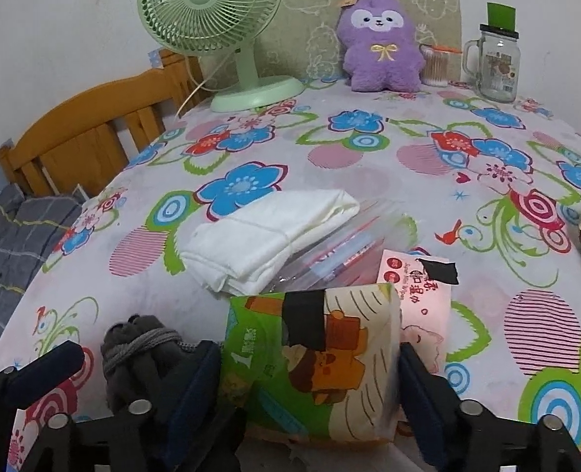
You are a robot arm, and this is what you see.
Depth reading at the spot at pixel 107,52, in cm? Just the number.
55.3
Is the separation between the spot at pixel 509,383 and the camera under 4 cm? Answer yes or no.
no
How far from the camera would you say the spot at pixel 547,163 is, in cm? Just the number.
23.6
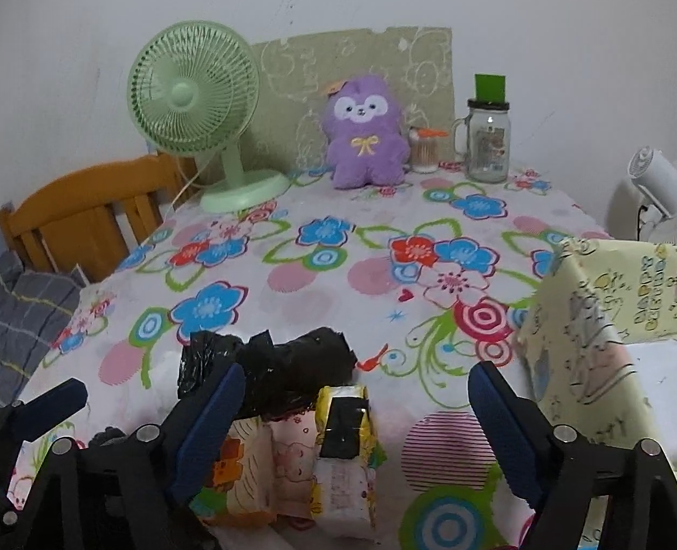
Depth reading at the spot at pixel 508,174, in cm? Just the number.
53.6
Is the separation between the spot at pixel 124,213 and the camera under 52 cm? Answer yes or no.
no
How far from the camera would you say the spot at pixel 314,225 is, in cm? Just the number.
43.7
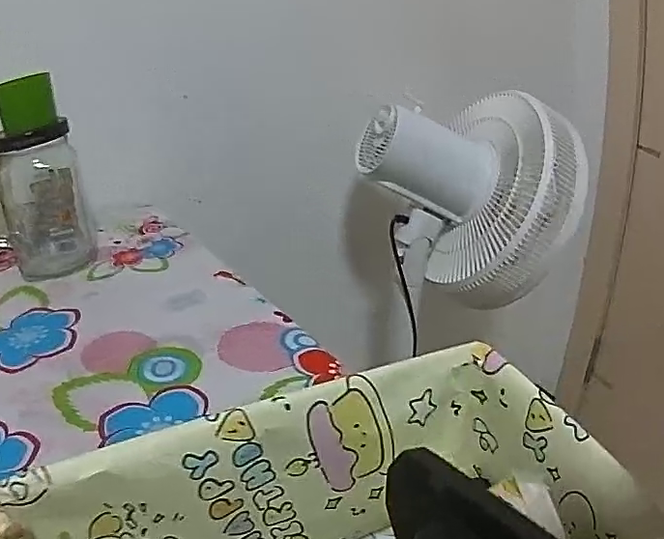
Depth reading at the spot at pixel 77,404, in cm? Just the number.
33.6
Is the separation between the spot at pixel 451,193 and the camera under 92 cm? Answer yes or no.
yes
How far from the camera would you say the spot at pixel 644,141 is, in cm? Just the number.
99.3
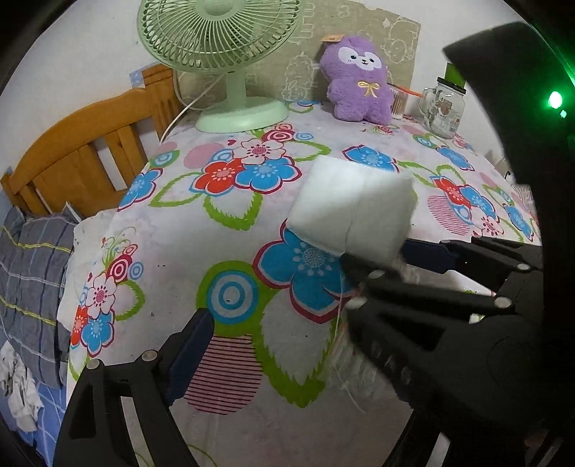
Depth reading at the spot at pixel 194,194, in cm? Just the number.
21.0
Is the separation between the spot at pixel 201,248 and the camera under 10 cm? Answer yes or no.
no
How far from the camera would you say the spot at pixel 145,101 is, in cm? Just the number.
32.0
